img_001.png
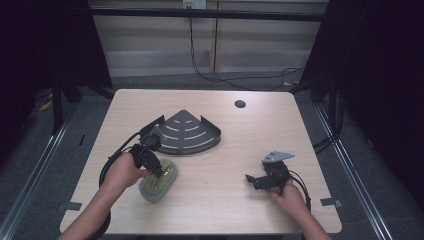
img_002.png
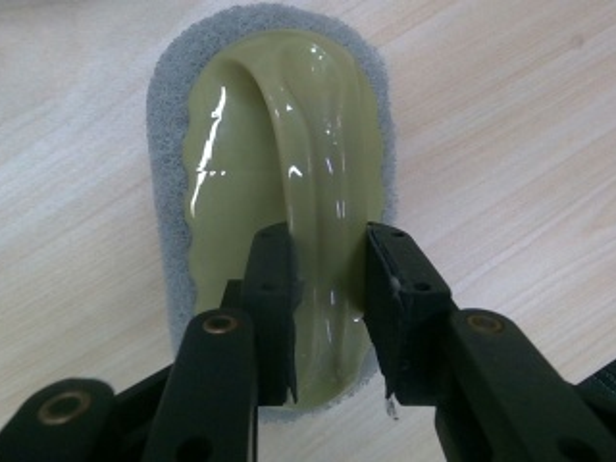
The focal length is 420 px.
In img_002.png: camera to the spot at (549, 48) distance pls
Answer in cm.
around 17.8 centimetres
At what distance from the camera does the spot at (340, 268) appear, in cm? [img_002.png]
around 11.0 centimetres
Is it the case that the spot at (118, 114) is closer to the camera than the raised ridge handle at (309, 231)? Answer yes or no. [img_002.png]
no
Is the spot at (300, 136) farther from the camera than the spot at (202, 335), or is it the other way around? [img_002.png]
the spot at (300, 136)
